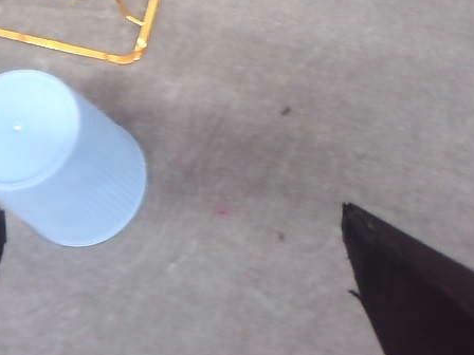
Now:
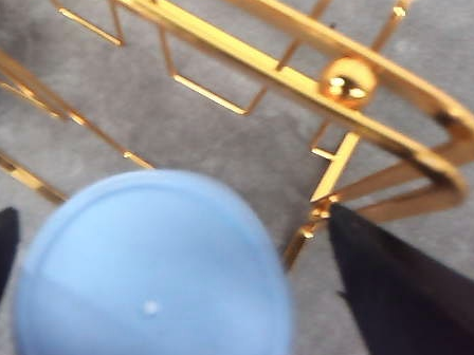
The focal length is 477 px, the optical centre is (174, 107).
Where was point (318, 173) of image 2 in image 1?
out of view
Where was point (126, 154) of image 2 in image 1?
out of view
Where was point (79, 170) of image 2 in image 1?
out of view
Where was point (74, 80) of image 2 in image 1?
out of view
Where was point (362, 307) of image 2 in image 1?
on the gripper
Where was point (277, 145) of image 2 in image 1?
out of view
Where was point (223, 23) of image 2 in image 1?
out of view
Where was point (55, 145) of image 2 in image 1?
out of view
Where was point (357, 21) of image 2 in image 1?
out of view
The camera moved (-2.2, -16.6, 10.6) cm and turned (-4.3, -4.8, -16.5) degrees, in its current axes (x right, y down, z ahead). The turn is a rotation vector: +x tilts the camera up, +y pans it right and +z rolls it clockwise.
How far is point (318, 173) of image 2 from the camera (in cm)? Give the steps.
Match in image 1: out of view, so can't triangulate
Depth ≈ 24.6 cm
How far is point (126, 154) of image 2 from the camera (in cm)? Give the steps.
Match in image 1: out of view, so can't triangulate
Depth ≈ 25.5 cm
